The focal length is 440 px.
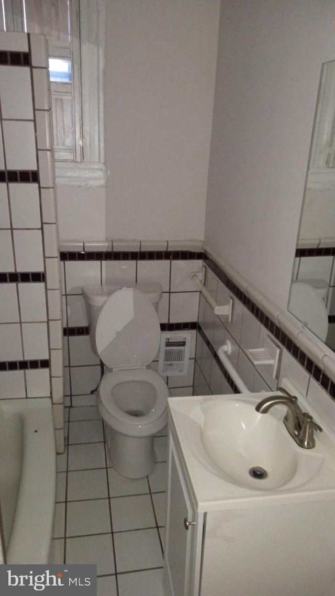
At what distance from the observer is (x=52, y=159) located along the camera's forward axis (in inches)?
72.2

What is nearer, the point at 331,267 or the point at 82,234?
the point at 331,267

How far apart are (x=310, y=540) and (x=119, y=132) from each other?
192 centimetres

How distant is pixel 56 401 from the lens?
7.39 ft

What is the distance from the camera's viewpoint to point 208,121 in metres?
2.28

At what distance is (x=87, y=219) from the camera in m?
2.33

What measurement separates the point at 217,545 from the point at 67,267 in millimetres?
1654

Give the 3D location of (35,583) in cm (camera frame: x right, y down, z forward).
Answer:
(-38, 82, 126)

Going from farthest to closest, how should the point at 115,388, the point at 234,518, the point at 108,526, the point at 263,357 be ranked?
the point at 115,388 → the point at 108,526 → the point at 263,357 → the point at 234,518

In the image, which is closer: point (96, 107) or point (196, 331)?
point (96, 107)

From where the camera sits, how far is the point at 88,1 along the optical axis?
1995 millimetres

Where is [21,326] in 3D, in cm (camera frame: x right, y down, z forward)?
(-69, 13, 207)

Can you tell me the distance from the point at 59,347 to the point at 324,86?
1.58 meters

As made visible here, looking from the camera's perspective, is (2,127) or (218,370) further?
(218,370)

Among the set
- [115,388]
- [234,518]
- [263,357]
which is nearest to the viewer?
[234,518]

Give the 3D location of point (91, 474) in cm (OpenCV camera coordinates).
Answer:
(-39, 90, 224)

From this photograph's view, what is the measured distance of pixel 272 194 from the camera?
153cm

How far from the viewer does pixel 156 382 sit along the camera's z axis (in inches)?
89.6

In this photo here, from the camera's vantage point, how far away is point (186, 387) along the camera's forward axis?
2.82m

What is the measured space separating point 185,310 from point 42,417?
1.01 metres

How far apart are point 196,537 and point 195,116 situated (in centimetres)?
194

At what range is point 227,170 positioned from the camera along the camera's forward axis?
79.9 inches

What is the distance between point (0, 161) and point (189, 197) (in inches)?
39.6
